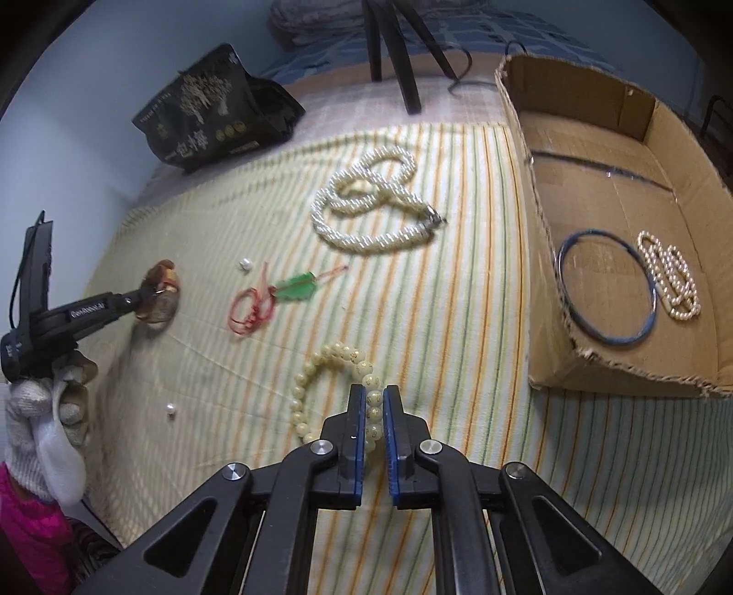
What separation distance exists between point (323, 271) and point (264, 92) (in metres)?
0.237

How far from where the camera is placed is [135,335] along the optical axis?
0.228 m

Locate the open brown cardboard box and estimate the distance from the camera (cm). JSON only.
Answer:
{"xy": [549, 320], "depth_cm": 7.7}

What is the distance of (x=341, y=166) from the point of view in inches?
8.32

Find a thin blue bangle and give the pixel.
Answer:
(607, 286)

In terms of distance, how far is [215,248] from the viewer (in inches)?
8.90

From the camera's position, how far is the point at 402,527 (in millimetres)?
111

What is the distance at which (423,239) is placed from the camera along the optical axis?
0.536 ft

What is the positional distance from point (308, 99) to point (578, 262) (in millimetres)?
395

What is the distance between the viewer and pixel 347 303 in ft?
0.533

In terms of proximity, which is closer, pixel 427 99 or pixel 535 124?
pixel 535 124

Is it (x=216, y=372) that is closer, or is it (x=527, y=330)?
(x=527, y=330)

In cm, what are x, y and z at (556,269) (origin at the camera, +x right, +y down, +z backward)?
(5.6, -1.4, -7.0)

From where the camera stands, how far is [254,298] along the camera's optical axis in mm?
186

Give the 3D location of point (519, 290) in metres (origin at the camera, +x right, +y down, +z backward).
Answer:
(0.080, -0.015, -0.135)

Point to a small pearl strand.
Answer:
(671, 274)

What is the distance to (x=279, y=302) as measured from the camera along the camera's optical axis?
0.582 ft

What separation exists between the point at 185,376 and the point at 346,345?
0.140 metres

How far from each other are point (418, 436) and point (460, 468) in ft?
0.065

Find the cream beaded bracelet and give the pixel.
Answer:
(320, 380)
